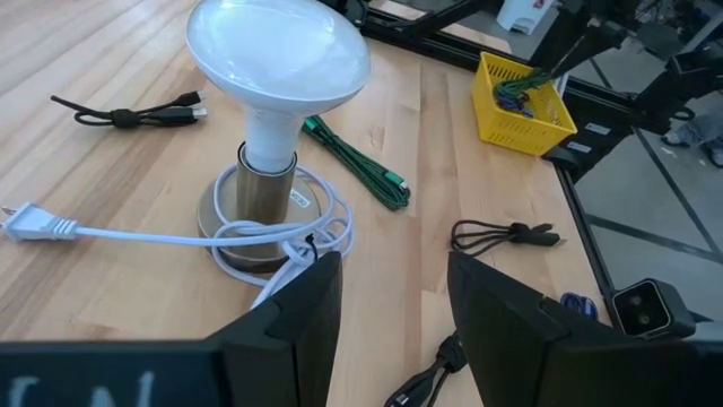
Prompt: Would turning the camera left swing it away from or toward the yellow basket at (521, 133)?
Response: away from

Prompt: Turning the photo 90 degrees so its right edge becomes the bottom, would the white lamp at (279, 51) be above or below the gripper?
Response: above

